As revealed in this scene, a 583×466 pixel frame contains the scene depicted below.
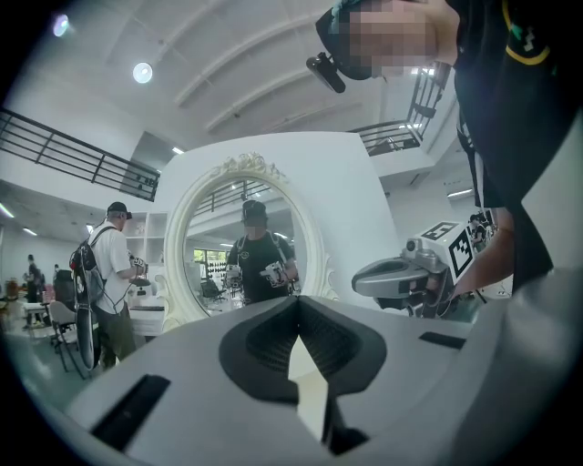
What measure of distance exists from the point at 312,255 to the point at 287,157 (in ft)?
3.281

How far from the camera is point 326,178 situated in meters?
1.001

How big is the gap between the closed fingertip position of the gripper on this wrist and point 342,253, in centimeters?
82.0

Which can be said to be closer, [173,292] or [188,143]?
[173,292]

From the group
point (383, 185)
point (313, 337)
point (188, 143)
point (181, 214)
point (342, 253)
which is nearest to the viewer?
point (313, 337)

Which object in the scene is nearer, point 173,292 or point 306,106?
point 173,292

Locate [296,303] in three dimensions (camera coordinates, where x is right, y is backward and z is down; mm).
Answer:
(4, -98, 57)

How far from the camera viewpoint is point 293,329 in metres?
0.095

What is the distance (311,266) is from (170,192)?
10.022 ft

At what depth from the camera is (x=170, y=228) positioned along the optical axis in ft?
1.109

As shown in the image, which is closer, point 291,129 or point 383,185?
point 383,185

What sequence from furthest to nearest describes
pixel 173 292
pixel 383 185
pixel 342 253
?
pixel 383 185
pixel 342 253
pixel 173 292

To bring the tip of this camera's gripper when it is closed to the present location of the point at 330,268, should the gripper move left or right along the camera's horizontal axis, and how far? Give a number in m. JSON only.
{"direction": "right", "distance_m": 0.162}

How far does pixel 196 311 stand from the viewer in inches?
12.25

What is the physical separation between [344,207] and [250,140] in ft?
4.649

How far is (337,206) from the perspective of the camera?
93.3cm

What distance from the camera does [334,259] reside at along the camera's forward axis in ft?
2.833

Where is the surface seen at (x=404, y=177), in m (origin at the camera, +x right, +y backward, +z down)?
(2.775, -2.660, -1.316)

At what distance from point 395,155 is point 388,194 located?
1130 mm

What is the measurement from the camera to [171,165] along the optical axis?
2.552m

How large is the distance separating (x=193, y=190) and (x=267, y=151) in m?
1.147

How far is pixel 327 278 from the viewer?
1.807ft

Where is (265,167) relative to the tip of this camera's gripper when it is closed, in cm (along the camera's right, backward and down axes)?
(-11.8, -43.3, -31.9)

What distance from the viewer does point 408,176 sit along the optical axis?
2617 millimetres

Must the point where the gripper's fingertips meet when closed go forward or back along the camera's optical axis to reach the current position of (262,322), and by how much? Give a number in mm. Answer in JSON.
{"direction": "back", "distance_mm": 42}

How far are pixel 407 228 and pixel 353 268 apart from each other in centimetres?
353.2

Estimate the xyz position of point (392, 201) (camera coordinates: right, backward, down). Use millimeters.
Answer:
(2809, -3281, -812)
